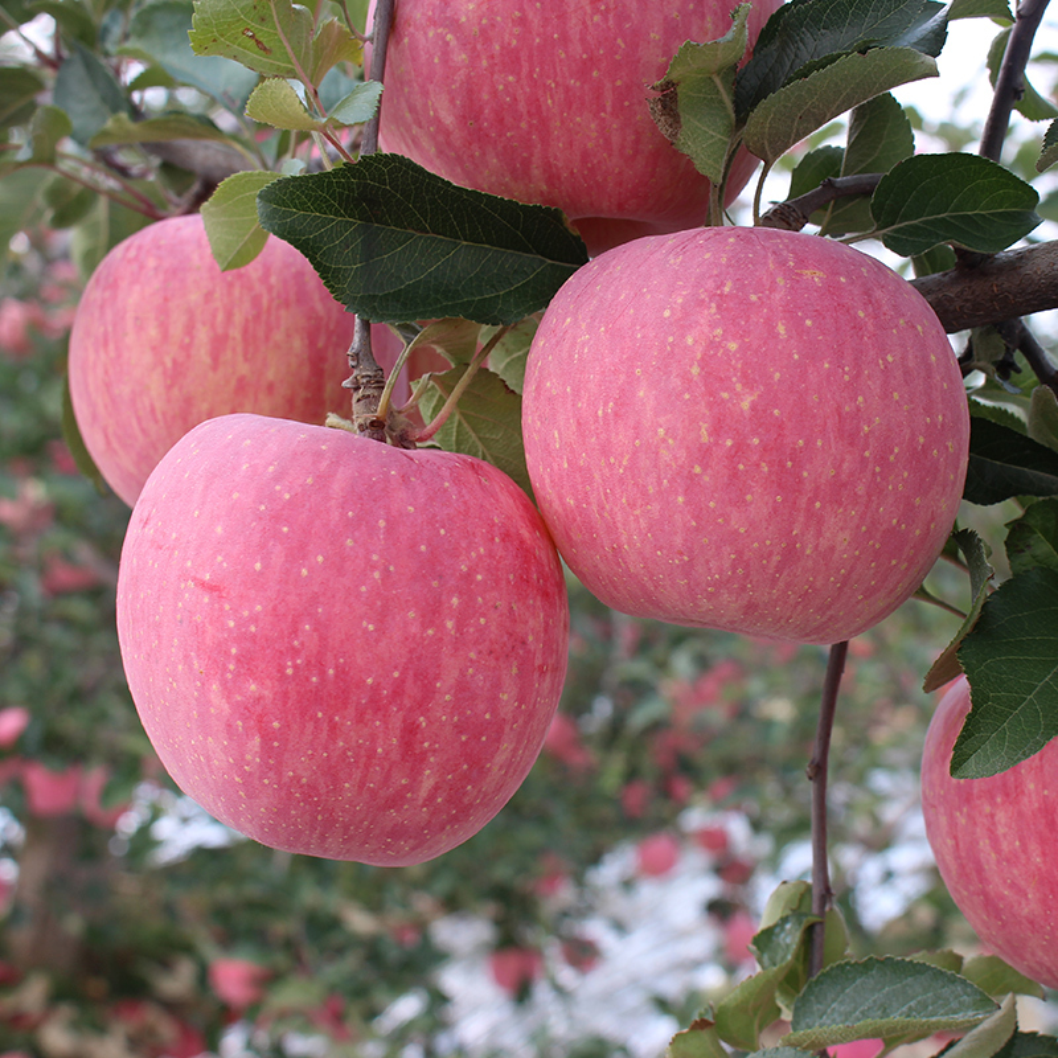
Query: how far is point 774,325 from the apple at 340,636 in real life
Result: 8.9 centimetres
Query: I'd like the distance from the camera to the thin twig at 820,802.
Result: 33.8 centimetres
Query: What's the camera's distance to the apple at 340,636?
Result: 25.5 centimetres
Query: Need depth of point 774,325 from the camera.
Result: 25.0 centimetres
